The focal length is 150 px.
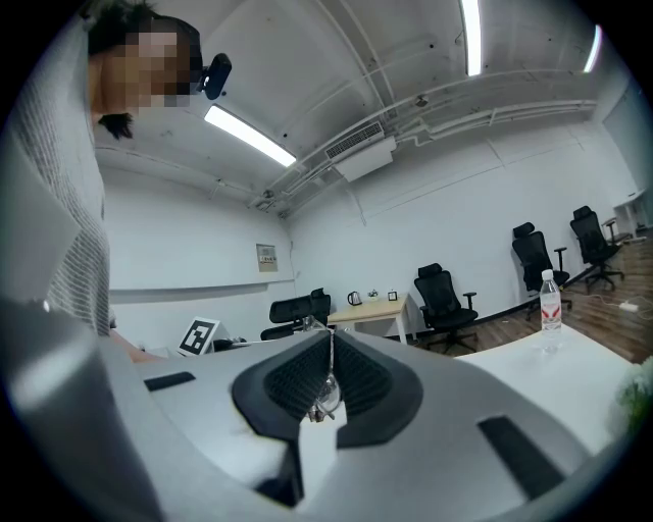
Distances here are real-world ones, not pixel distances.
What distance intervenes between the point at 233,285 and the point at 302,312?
6.378ft

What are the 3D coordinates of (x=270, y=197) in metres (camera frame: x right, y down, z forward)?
(-1.066, -1.020, 2.481)

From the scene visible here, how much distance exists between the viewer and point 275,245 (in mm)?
3334

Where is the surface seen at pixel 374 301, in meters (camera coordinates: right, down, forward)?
(0.637, 0.679, 2.210)

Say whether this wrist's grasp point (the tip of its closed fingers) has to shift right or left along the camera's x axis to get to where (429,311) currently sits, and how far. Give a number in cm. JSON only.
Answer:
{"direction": "right", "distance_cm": 124.9}

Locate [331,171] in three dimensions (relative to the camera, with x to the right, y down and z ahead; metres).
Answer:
(-0.026, -1.752, 2.976)

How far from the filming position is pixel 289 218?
369.8 centimetres

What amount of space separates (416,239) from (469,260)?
2.764 ft

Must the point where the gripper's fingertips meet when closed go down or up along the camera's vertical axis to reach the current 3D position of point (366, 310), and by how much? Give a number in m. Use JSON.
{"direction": "down", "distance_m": 0.580}

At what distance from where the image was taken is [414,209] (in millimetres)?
2213

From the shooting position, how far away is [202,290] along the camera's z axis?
188.7cm

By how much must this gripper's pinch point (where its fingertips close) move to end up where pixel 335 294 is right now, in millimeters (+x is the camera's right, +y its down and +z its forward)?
(62, 676, 2775)

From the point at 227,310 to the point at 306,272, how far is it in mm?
1711

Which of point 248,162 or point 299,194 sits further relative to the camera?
point 299,194

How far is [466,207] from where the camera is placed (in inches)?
70.27

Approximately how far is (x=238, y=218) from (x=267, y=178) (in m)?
0.95

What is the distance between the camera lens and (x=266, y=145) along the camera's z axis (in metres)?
1.50

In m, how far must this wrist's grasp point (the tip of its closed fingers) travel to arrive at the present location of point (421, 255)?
2.43

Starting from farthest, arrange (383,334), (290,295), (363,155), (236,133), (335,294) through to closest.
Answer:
(290,295) → (335,294) → (383,334) → (363,155) → (236,133)

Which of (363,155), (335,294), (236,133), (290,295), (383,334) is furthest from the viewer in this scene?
(290,295)

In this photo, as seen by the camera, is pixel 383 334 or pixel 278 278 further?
pixel 278 278

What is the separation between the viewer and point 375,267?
2498mm

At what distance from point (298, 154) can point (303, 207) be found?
1246 millimetres

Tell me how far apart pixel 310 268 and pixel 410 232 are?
6.742ft

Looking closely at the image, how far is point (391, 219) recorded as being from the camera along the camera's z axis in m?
2.41

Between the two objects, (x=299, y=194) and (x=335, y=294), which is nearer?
(x=335, y=294)

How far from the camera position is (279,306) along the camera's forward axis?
3.369ft
